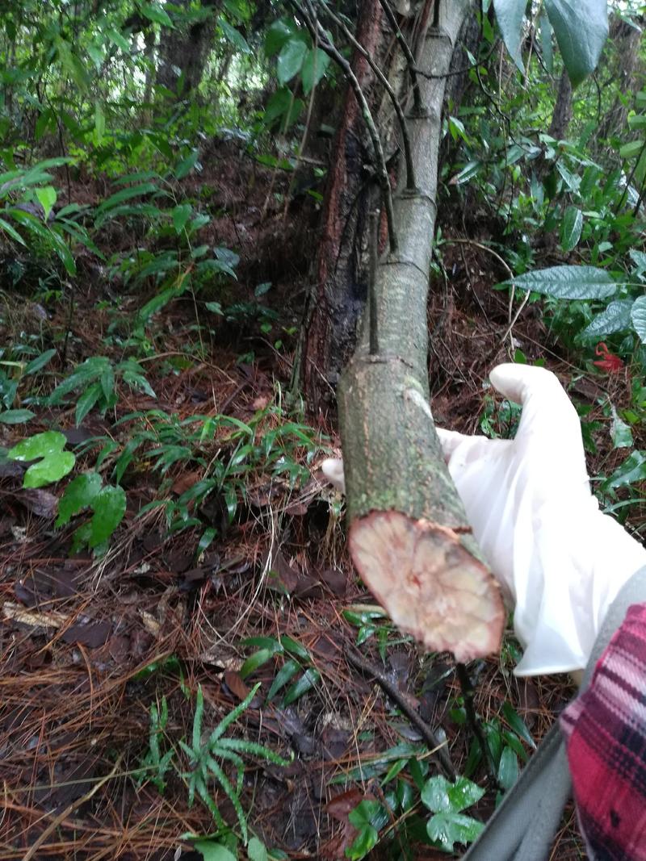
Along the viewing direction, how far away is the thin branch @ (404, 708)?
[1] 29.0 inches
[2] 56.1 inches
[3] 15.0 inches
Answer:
[1]
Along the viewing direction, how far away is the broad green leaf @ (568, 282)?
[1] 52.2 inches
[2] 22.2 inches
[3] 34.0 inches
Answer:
[3]
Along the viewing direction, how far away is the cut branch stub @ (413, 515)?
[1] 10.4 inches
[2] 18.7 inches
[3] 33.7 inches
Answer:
[2]
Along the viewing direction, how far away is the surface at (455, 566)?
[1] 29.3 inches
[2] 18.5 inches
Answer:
[2]
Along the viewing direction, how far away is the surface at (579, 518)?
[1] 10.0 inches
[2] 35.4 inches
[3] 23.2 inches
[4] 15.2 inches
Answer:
[3]
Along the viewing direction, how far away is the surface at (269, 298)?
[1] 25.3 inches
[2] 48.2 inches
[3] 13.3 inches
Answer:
[2]
